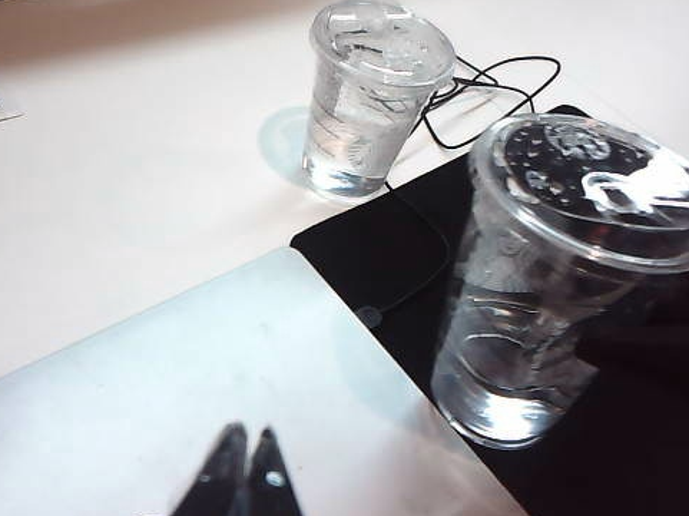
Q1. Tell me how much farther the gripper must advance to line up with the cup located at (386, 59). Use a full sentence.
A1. For the fingertips to be even with the cup located at (386, 59), the arm must advance 343 mm.

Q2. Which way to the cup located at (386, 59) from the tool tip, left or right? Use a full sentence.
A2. With the gripper as reference, the cup located at (386, 59) sits to the right.

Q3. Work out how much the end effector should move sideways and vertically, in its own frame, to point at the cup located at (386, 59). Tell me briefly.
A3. It's 52 mm right and 49 mm down.

